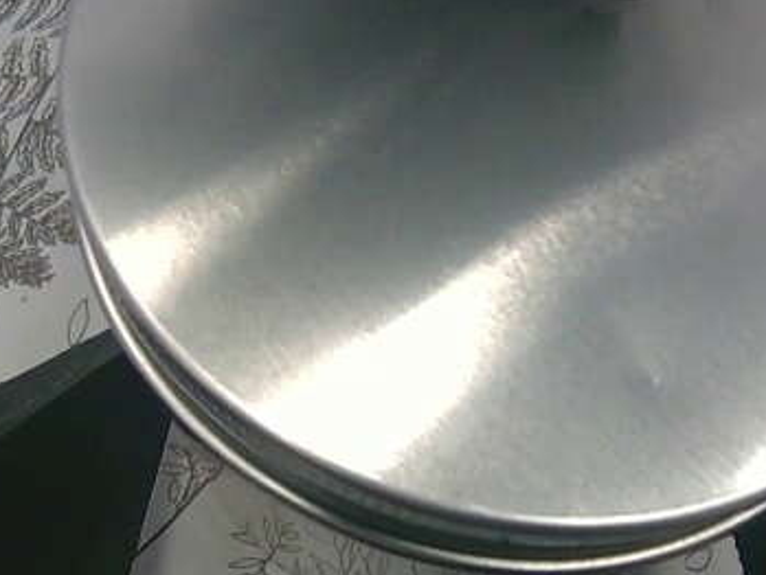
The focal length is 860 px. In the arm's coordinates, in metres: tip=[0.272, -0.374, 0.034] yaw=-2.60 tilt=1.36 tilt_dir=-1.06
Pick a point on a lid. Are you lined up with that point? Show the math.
Lid: at (499, 159)
Spot straight below the gripper: (431, 336)
Error right in the image ≈ -0.006 m (measured in the arm's xy plane; from this camera angle, the point appears right of the landing spot)
Error up in the image ≈ -0.015 m (measured in the arm's xy plane; from this camera angle, the point appears above the landing spot)
Image right, in the arm's axes = (cos(yaw), sin(yaw)) = (cos(-2.60), sin(-2.60)) = (-0.857, -0.516)
Image up, in the arm's axes = (-sin(yaw), cos(yaw)) = (0.516, -0.857)
Move = error right * image right + error up * image up = -0.006 * (-0.857, -0.516) + (-0.015) * (0.516, -0.857) = (-0.003, 0.016) m
New position = tip + move = (0.272, -0.374) + (-0.003, 0.016) = (0.269, -0.358) m
Length of the move = sqrt((-0.003)^2 + 0.016^2) = 0.016 m
Lined up (within 0.02 m)? 0.016 < 0.02, so yes
